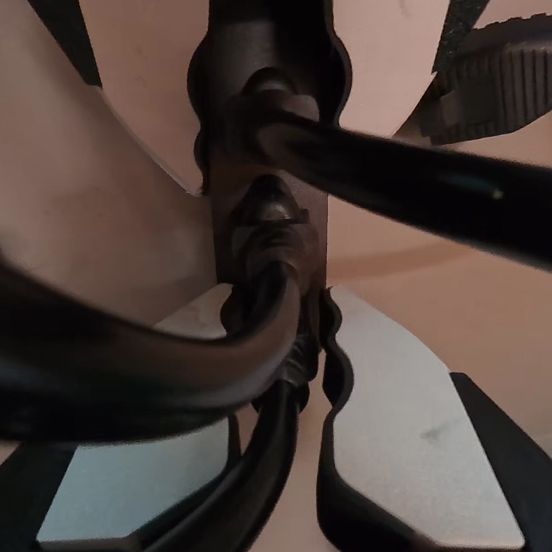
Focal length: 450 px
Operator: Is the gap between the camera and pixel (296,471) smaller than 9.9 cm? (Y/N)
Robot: N
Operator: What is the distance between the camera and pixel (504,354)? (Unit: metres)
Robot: 0.200
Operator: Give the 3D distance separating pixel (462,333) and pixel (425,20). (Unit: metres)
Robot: 0.131
